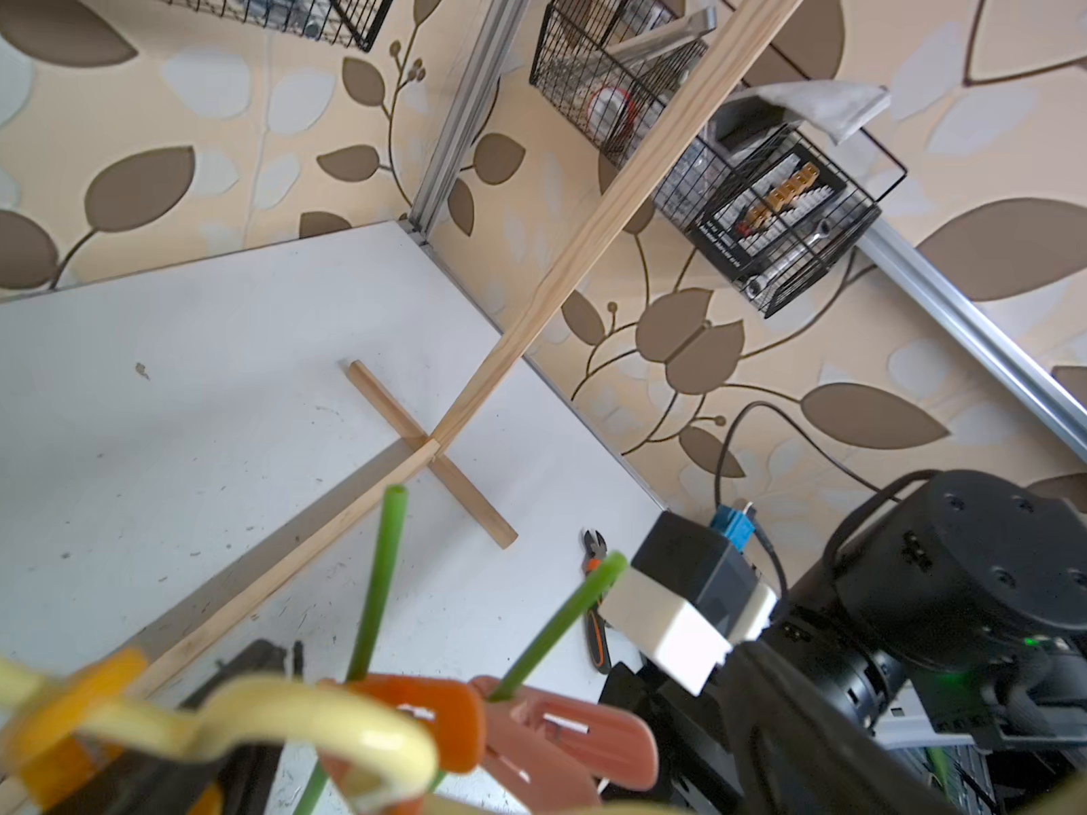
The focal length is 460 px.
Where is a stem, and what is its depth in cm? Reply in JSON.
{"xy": [91, 233], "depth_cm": 44.0}
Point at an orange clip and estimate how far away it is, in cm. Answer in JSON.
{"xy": [37, 751], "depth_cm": 6.2}
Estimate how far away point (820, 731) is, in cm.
6.8
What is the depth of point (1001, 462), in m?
0.534
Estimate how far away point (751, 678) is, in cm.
8.5
